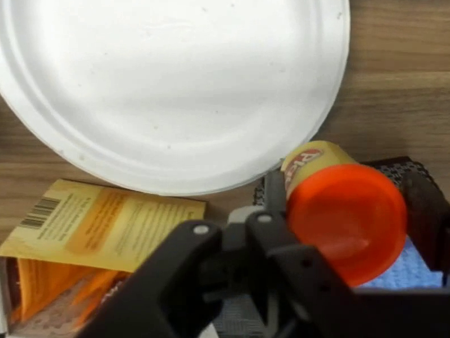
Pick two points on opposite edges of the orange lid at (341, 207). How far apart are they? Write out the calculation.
Real span ≈ 4.7 cm
Opposite edges: (308, 177), (397, 257)
Apparent span = √((397 − 308)² + (257 − 177)²) = 120 px
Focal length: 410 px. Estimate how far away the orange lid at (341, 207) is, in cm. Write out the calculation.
Distance from the camera = focal length × real span ÷ apparent span = 410 × 4.7 ÷ 120 = 16.1 cm
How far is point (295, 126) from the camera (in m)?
0.27
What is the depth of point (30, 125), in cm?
26.3
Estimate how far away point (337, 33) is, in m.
0.24
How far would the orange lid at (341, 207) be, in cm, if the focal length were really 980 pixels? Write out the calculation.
Distance from the camera = focal length × real span ÷ apparent span = 980 × 4.7 ÷ 120 = 38.4 cm
